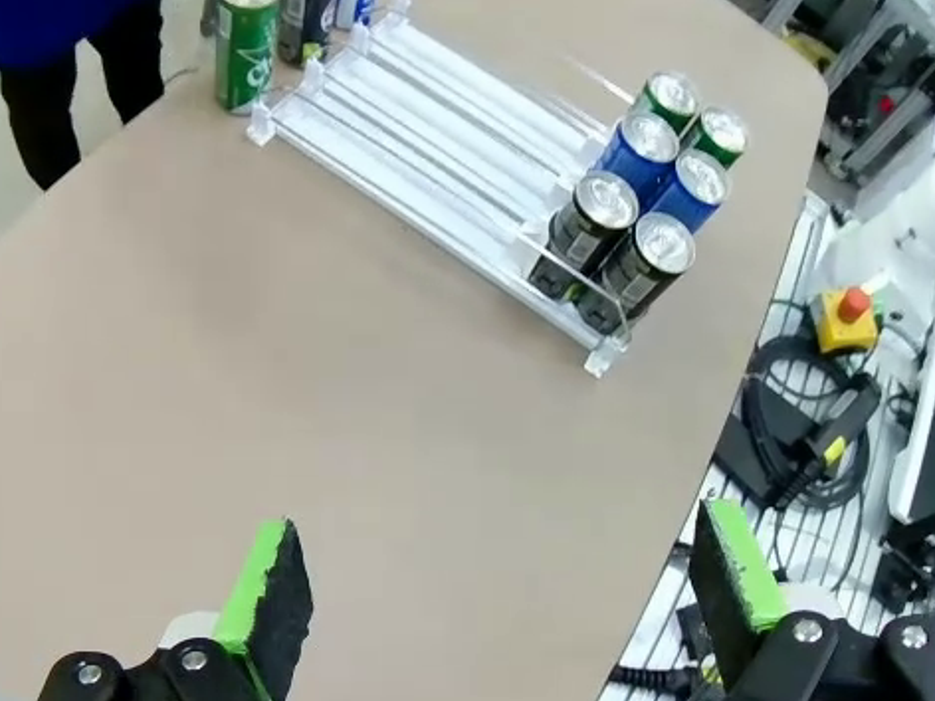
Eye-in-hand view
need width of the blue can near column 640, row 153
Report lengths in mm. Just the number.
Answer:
53
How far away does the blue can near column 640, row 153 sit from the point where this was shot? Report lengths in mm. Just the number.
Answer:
551
